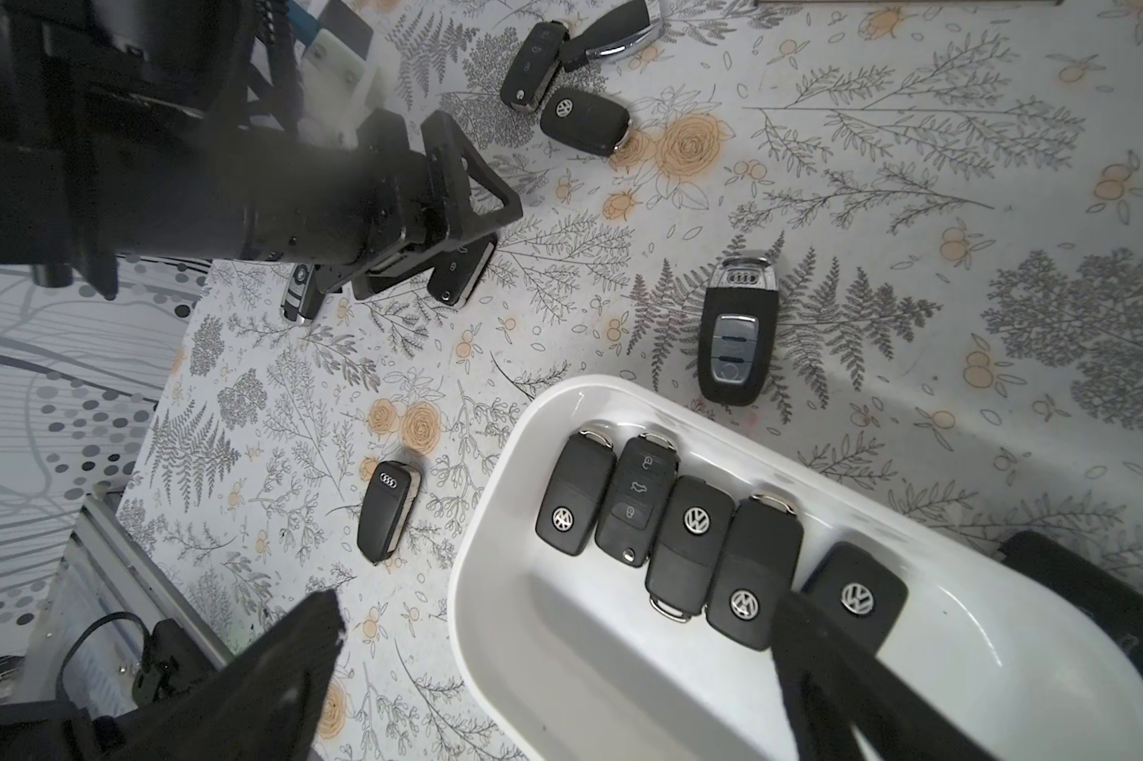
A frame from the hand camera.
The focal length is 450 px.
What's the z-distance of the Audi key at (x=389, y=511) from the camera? 12.5 inches.
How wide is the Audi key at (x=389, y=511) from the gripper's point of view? 1.4 inches.
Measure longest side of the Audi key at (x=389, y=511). 2.7 inches.
